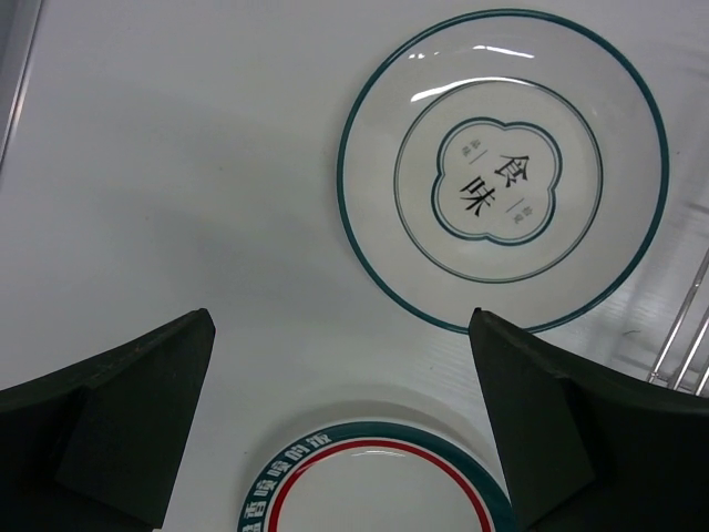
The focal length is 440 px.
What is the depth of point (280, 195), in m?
0.302
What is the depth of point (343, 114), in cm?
29.4
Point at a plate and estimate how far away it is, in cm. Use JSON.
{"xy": [503, 163], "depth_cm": 28.1}
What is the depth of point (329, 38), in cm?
29.2
